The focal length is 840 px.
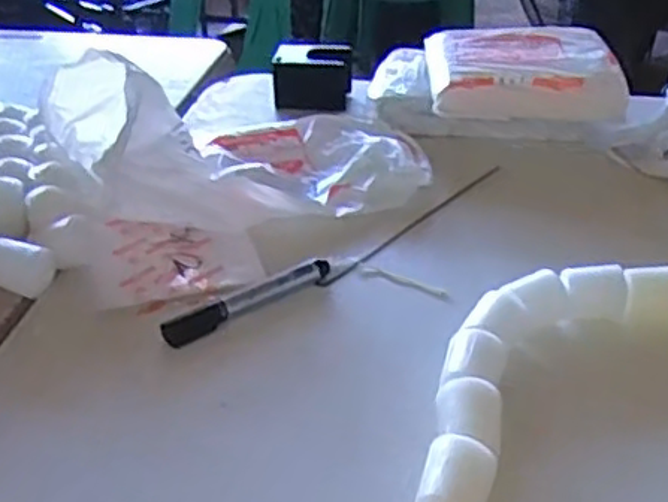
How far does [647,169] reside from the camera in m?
0.815

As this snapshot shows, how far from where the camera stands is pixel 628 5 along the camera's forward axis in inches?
69.27

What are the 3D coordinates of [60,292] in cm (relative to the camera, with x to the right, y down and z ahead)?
(-20.8, 3.1, 64.3)

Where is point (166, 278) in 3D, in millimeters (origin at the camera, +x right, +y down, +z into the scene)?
(-131, 22, 661)

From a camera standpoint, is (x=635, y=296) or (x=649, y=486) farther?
(x=635, y=296)

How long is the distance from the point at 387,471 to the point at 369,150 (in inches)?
15.02

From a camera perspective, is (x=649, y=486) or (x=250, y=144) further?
(x=250, y=144)

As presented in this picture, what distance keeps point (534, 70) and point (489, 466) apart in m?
0.483

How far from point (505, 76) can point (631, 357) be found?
1.158ft

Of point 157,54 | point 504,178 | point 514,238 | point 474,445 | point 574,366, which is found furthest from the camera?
point 157,54

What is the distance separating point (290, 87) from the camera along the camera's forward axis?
951 millimetres

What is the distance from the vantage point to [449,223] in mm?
737

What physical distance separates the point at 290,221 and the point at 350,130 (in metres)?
0.182

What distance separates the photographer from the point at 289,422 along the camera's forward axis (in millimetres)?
530

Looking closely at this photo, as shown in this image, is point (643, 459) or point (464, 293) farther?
point (464, 293)

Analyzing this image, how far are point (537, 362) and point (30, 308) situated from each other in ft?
1.214

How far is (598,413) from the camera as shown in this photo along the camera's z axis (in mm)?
527

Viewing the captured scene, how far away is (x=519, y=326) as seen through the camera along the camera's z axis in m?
0.568

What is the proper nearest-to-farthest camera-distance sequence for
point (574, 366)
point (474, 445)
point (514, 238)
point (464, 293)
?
point (474, 445) < point (574, 366) < point (464, 293) < point (514, 238)

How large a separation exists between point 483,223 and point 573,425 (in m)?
0.258

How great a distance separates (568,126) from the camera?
2.851 feet

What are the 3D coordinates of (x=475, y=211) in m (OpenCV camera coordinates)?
(0.128, -0.036, 0.753)

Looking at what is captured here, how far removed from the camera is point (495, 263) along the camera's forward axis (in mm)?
677
